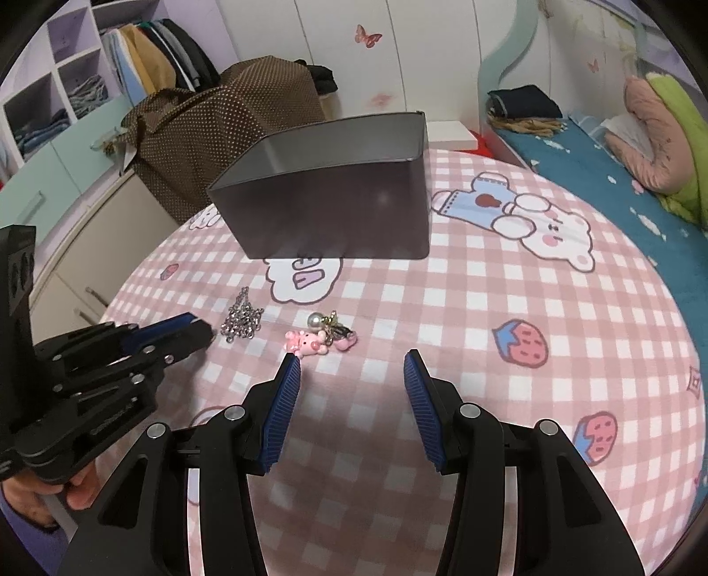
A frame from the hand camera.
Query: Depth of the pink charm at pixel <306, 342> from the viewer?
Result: 14.4cm
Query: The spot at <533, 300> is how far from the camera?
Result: 13.1cm
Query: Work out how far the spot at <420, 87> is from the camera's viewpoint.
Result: 102.1cm
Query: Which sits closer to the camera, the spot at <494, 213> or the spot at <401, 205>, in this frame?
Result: the spot at <401, 205>
